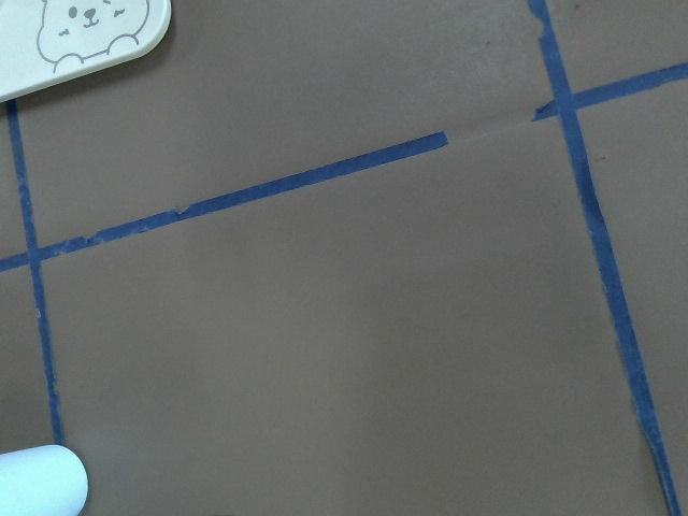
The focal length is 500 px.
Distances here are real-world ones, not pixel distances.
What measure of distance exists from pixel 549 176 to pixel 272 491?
0.888 feet

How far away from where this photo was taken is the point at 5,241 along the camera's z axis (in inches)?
15.56

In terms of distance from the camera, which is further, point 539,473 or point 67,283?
point 67,283

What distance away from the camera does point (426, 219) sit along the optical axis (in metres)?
0.319

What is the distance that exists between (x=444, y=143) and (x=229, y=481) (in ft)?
0.880

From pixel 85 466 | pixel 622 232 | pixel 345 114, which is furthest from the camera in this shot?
pixel 85 466

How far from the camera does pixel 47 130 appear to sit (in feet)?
1.287

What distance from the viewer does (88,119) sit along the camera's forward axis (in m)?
0.384

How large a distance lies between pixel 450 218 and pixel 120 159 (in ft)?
0.815

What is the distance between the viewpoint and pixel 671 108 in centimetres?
28.9

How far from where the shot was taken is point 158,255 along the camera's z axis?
36.3 centimetres

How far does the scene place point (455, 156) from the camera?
1.039ft

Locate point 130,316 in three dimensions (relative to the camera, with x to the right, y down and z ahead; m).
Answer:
(-0.158, 0.044, 0.365)

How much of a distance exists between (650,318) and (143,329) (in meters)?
0.332

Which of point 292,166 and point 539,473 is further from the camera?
point 292,166

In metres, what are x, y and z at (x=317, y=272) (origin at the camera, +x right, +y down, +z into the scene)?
(-0.019, 0.011, 0.334)

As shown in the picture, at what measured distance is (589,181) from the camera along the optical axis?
0.297 metres

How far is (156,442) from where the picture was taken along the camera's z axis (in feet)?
1.161

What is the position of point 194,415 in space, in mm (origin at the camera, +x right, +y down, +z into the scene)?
(-106, 112, 349)

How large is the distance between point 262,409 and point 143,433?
9.4cm

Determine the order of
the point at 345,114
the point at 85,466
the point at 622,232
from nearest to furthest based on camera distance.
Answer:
1. the point at 622,232
2. the point at 345,114
3. the point at 85,466

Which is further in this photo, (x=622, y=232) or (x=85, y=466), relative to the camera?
(x=85, y=466)

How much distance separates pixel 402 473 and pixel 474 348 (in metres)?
0.091
